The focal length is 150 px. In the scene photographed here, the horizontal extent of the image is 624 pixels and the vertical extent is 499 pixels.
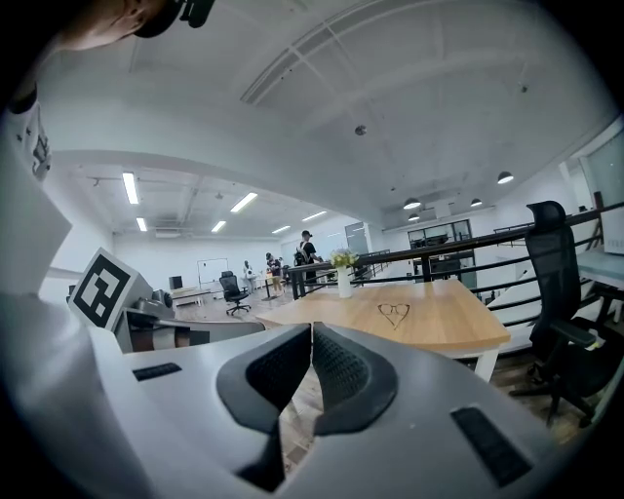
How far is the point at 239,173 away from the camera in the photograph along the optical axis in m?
1.57

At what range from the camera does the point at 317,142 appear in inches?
102.11

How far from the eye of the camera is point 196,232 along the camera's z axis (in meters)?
4.85

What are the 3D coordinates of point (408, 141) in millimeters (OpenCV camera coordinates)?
(2207, -2549, 2610)

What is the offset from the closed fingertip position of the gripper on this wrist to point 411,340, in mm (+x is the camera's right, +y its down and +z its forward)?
(318, 231, 263)

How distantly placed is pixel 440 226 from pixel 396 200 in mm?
2405

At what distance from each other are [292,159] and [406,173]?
3519 millimetres

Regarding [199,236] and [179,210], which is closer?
[179,210]

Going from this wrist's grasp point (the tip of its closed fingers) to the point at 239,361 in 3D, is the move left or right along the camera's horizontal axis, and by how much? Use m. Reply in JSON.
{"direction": "left", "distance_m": 0.027}

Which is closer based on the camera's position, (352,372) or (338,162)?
(352,372)

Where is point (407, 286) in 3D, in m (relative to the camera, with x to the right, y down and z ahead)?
(0.692, 0.262, 0.965)

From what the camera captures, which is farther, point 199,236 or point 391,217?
point 391,217

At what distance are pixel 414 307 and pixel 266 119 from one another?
286.3cm

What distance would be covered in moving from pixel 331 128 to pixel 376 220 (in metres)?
3.90

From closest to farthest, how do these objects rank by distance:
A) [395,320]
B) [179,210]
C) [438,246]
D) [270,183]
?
1. [395,320]
2. [438,246]
3. [270,183]
4. [179,210]

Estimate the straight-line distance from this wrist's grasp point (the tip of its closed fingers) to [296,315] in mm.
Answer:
795

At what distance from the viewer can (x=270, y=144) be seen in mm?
1876

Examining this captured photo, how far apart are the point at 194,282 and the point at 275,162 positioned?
513.3cm

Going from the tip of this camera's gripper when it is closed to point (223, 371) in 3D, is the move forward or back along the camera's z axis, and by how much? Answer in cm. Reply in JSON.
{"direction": "back", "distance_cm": 6.2}

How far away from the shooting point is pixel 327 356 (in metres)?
0.08

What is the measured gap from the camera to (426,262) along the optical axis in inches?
39.77

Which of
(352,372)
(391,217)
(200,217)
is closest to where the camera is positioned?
(352,372)

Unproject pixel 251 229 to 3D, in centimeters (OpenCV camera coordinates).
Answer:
(-273.3, -92.7, 609.7)

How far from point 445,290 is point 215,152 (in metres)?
2.42

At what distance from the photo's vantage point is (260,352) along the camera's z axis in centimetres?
6.3

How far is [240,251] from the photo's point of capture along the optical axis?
5862mm

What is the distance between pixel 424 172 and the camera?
3.53 m
